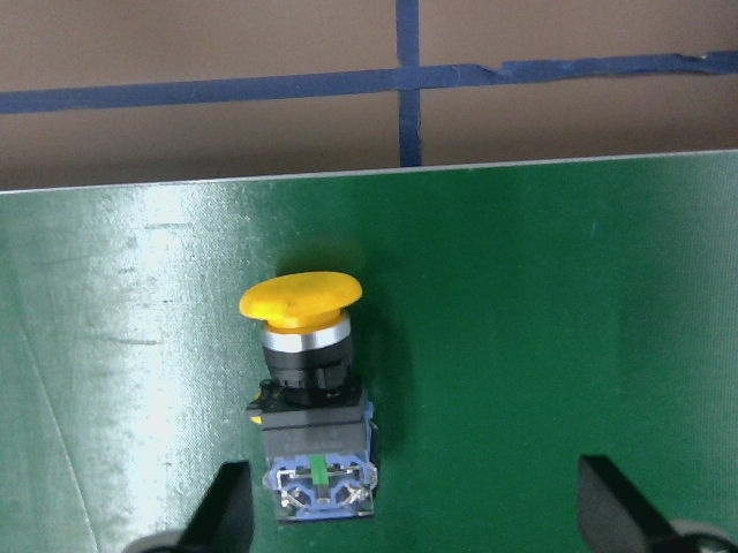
Query: I'd like the distance from the camera to the yellow button at (301, 302).
Result: about 17.0cm
